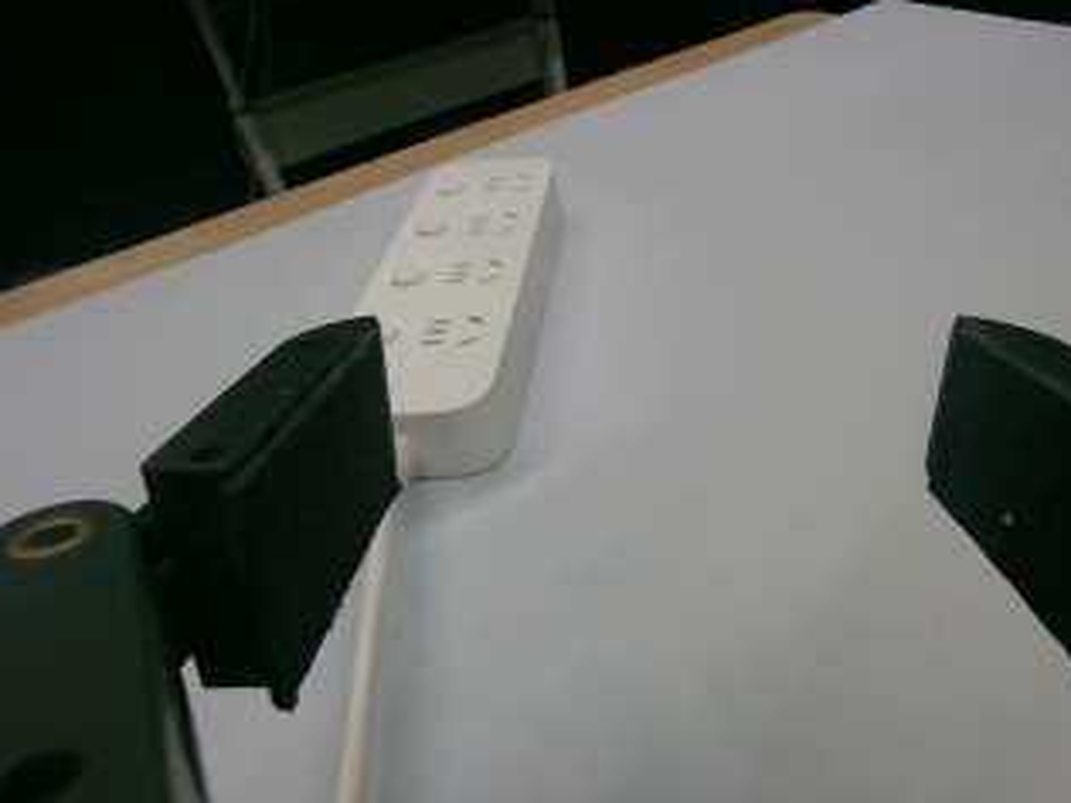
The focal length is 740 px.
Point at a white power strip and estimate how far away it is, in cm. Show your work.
Location: (460, 294)
Edge pixels: (364, 294), (540, 331)
Size in the image = √((540 - 364)² + (331 - 294)²) = 180 px
Real size ≈ 7.5 cm
Distance from the camera = focal length · real size / size in the image = 740 · 7.5 / 180 = 30.8 cm
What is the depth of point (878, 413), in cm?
26.0
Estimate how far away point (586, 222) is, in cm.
39.8
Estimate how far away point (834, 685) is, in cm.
18.5
